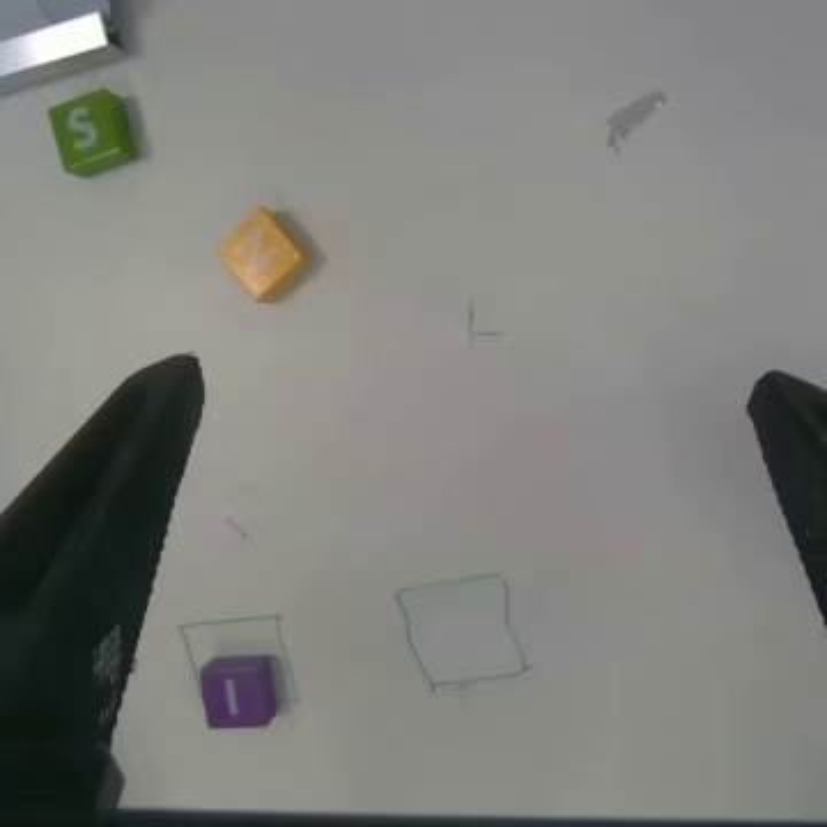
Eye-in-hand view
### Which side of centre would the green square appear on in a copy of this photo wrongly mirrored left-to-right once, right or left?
right

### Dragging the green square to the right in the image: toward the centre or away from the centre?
toward the centre

